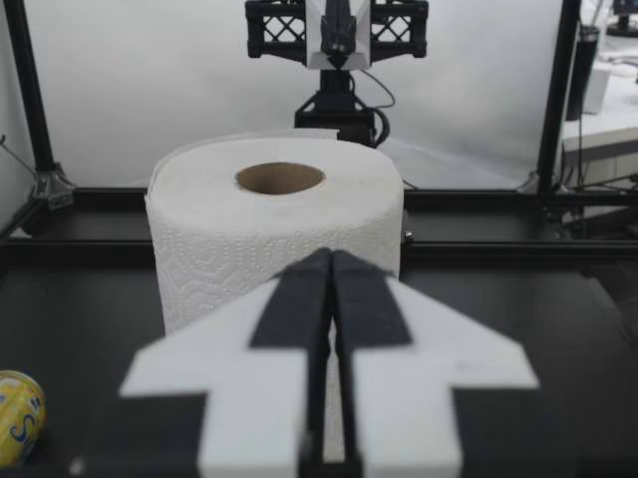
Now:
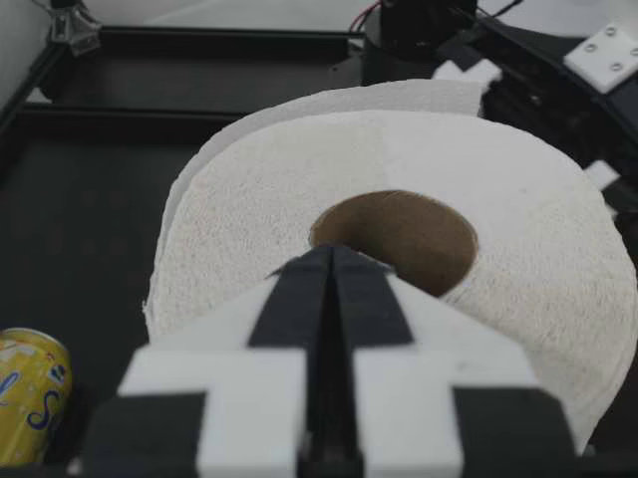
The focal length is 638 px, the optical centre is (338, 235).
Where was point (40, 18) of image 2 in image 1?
[25, 180]
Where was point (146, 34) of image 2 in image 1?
[111, 193]
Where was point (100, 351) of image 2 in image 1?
[67, 402]
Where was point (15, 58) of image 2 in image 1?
[3, 206]
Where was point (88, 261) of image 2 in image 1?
[58, 343]
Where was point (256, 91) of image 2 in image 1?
hidden
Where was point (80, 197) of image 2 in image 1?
[52, 302]
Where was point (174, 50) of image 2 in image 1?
[134, 204]
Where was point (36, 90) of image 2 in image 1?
[19, 229]
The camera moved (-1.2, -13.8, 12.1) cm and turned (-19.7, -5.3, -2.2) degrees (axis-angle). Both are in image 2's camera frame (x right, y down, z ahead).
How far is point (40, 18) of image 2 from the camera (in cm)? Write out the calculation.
Same point in image 1: (25, 180)
Lens distortion: small
With the camera's turn undone = (25, 180) rotated by (19.7, 5.3, 2.2) degrees = (76, -62)
Parallax in y = -62 - 18 = -80 px
Pixels from centre = -62 - 235 = -297 px
Depth = (focal length · move down - pixels from centre · move ahead) / parallax = (638 · (-13.8) - (-297) · 12.1) / (-80) = (-8804.4 - (-3593.7)) / (-80) = -5210.7 / (-80) = 65.1 cm
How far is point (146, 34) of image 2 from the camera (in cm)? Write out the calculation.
Same point in image 1: (111, 193)
Lens distortion: small
With the camera's turn undone = (111, 193) rotated by (19.7, 5.3, 2.2) degrees = (165, -46)
Parallax in y = -46 - 34 = -80 px
Pixels from centre = -46 - 235 = -281 px
Depth = (focal length · move down - pixels from centre · move ahead) / parallax = (638 · (-13.8) - (-281) · 12.1) / (-80) = (-8804.4 - (-3400.1)) / (-80) = -5404.3 / (-80) = 67.6 cm
